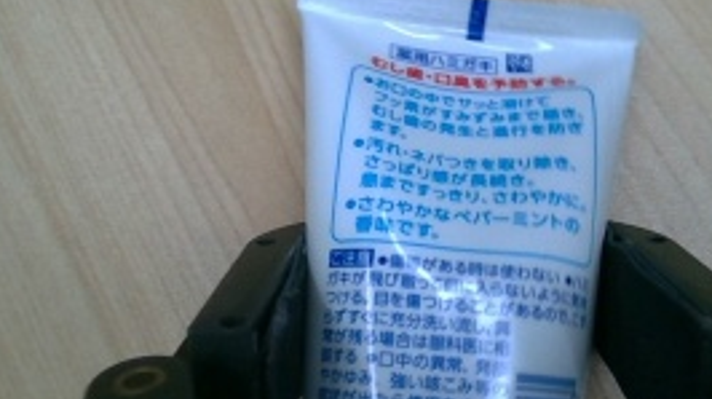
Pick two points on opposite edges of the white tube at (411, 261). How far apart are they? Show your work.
True size: about 4.1 cm
Endpoints: (310, 261), (599, 262)
Apparent size = sqrt((599 - 310)^2 + (262 - 261)^2) = 289 px
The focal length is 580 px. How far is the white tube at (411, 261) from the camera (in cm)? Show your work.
Distance from the camera = focal length * true size / apparent size = 580 * 4.1 / 289 = 8.2 cm
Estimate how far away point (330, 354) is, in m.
0.077
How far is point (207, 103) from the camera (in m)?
0.112
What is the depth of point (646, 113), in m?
0.112
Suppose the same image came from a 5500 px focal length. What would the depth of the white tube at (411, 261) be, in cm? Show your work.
Distance from the camera = focal length * true size / apparent size = 5500 * 4.1 / 289 = 78.0 cm
